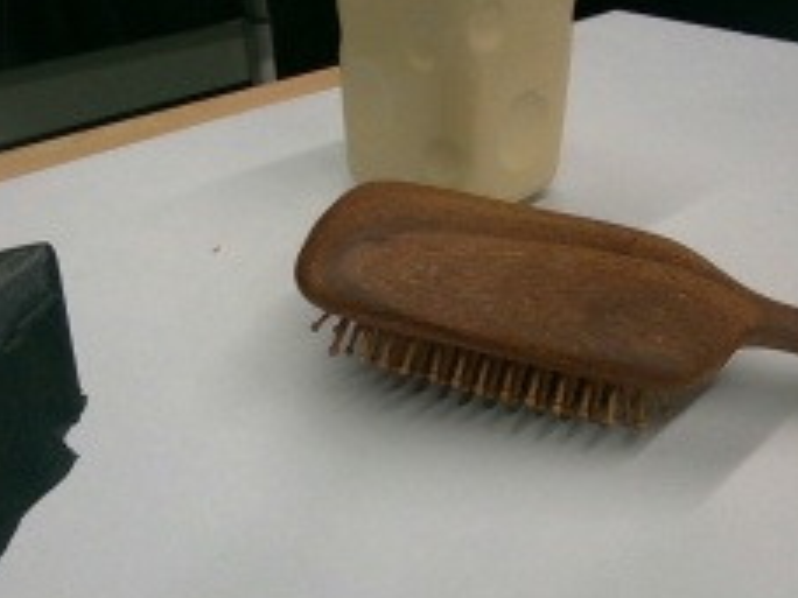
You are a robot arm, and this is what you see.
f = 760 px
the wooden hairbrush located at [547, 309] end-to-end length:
12.8 cm.
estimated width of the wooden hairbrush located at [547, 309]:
6.4 cm.
